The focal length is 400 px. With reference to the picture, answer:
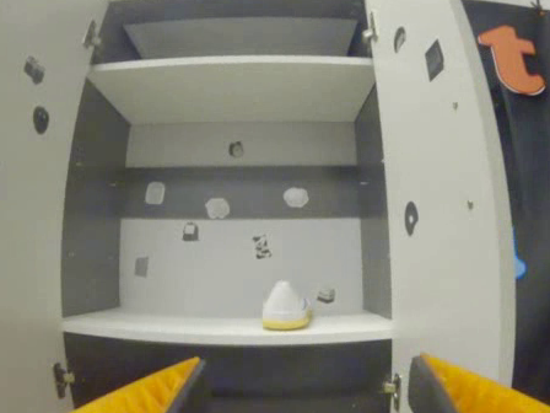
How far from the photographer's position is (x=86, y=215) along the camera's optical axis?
623 mm

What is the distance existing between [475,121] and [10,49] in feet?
1.614

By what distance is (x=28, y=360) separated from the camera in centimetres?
37.8

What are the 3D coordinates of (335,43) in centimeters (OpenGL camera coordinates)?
(12.9, 40.6, -78.7)

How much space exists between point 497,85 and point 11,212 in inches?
46.08

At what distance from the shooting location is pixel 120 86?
25.75 inches

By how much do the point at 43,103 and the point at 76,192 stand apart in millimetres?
193

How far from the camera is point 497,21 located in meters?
0.982

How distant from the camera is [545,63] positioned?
92.8 centimetres

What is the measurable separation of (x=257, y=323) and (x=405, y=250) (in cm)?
28.2

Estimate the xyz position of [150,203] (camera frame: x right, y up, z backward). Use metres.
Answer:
(-0.266, 0.007, -0.807)

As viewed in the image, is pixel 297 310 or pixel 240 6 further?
pixel 240 6

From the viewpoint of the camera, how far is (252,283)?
0.782 meters

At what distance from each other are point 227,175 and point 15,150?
0.483 m

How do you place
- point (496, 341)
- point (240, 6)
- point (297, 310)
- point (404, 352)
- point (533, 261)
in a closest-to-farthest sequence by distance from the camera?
point (496, 341), point (404, 352), point (297, 310), point (240, 6), point (533, 261)

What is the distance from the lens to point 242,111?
79.6 cm

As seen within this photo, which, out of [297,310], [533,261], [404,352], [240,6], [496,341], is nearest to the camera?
[496,341]

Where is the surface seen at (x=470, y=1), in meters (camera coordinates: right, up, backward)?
(0.636, 0.772, -1.015)

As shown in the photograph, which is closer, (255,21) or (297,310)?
(297,310)

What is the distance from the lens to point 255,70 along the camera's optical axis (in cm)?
62.7

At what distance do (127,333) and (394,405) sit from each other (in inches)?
14.84

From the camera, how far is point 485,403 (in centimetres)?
9.6

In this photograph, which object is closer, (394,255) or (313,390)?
(394,255)
